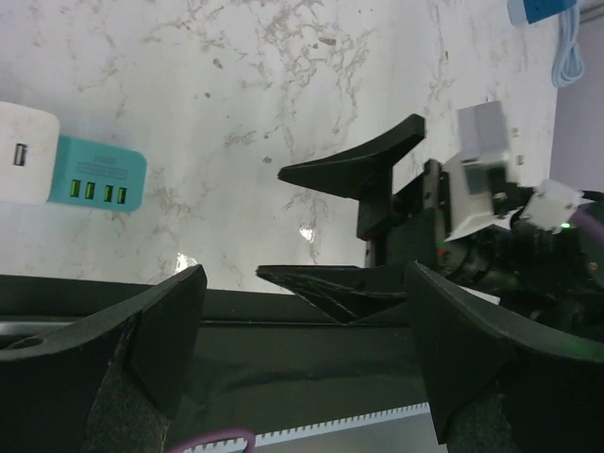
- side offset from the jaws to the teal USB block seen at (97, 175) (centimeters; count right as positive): -15
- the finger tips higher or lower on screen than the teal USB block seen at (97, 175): lower
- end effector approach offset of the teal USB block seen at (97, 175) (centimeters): 12
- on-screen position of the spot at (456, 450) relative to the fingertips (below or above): below
